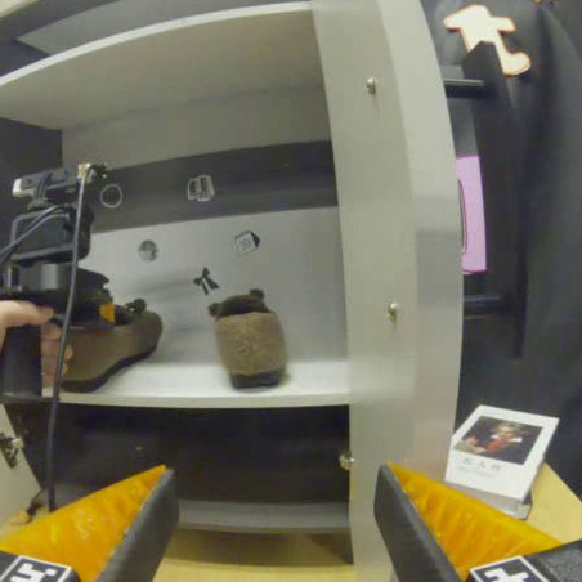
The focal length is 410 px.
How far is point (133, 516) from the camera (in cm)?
10.6
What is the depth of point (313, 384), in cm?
41.7
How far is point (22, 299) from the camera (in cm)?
27.5
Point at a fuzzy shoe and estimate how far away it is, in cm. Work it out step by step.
Location: (245, 321)
Endpoints: (219, 350), (281, 331)
Size in the image = √((281 - 219)² + (350 - 331)²) = 65 px
Real size ≈ 6.9 cm
Distance = focal length × real size / size in the image = 410 × 6.9 / 65 = 43.5 cm
